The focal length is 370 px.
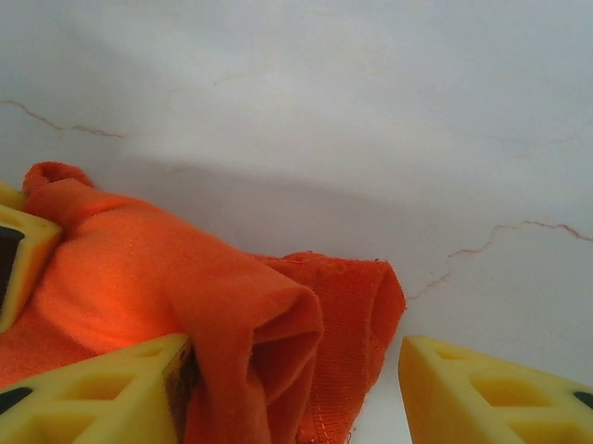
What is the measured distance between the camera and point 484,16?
15.9 centimetres

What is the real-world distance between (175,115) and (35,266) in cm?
8.4

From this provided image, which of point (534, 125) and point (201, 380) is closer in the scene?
point (201, 380)

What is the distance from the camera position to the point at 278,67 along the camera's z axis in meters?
0.163

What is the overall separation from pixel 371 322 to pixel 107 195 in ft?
0.335

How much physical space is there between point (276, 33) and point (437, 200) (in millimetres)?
104

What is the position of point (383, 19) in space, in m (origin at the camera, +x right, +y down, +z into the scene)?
(0.040, -0.091, 0.163)

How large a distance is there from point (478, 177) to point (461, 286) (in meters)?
0.045

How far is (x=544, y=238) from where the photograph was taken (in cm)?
13.9

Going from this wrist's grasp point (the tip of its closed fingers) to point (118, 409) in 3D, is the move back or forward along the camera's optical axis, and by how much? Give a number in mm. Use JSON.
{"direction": "back", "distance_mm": 35}

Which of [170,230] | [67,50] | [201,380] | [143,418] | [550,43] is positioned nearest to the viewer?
[143,418]

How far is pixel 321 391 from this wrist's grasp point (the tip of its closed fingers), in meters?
0.021

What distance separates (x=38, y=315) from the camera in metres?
0.117

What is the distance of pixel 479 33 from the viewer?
0.518ft

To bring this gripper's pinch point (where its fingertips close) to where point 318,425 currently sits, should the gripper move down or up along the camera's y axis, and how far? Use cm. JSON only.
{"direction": "down", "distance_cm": 2.5}

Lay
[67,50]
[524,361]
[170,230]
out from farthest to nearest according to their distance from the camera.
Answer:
[67,50], [524,361], [170,230]

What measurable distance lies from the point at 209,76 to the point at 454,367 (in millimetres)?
151

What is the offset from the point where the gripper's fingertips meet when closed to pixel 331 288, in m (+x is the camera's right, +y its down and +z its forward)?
(0.010, -0.013, 0.019)

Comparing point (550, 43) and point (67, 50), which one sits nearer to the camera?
point (550, 43)

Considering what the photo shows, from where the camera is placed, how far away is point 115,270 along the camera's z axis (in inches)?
4.20

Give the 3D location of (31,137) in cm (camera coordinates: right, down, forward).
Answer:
(-12.2, -3.9, 16.7)

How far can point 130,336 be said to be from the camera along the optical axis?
10.4cm

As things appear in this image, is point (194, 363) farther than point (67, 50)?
No

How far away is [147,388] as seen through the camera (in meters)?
0.066

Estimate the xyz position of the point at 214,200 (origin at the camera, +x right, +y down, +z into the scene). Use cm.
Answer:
(-3.4, -0.9, 15.4)

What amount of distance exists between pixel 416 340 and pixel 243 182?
9.6 centimetres

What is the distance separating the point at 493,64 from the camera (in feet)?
0.507
